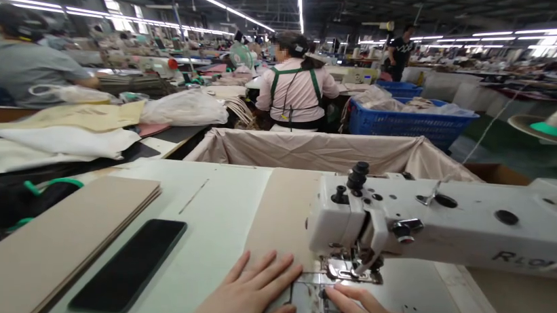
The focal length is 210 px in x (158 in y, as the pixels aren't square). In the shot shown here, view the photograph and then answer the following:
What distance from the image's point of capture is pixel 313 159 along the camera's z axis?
1.020m

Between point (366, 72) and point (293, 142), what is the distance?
3.904 feet

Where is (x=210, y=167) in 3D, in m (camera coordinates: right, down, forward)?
(-0.185, 0.038, 0.614)

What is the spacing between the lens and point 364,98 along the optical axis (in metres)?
1.302

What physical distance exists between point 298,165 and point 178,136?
548 millimetres

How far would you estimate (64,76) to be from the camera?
55.42 inches

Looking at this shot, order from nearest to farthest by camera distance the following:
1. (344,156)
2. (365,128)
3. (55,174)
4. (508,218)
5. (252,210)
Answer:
1. (508,218)
2. (252,210)
3. (55,174)
4. (344,156)
5. (365,128)

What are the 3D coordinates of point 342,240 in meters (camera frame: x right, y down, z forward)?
(0.071, 0.122, 0.248)

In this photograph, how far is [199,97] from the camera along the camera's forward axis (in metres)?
0.953

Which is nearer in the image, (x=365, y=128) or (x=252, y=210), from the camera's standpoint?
(x=252, y=210)

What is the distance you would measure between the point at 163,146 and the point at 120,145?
0.423ft

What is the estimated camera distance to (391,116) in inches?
48.38

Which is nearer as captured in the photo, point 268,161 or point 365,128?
point 268,161

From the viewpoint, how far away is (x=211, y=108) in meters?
0.992

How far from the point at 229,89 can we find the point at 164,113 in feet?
2.293

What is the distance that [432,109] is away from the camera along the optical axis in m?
1.233

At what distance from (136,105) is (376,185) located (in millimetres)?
1045

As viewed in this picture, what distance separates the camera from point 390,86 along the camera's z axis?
2607 mm

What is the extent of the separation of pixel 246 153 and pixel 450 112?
129.9 centimetres

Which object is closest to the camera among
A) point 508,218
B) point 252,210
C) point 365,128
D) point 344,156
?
point 508,218

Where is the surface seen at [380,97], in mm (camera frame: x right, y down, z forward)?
(611, -472, 1196)

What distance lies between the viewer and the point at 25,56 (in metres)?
1.272
